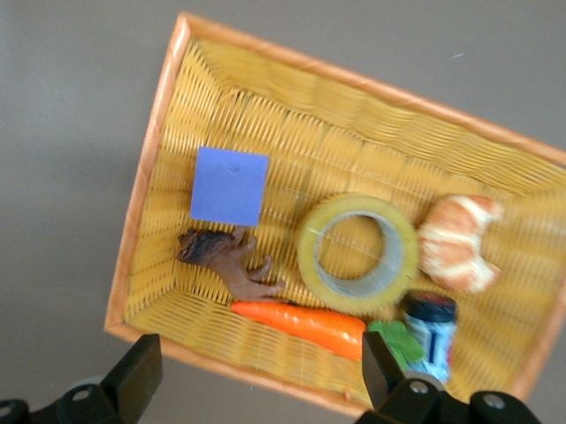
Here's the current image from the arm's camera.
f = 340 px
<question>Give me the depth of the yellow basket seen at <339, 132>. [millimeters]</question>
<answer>I'd estimate 343 millimeters.</answer>
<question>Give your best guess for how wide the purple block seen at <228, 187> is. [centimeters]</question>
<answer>5.9 centimeters, roughly.</answer>
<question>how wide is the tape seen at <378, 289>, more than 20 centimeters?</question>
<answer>no</answer>
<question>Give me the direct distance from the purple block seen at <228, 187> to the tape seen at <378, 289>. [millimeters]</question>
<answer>About 170 millimeters apart.</answer>
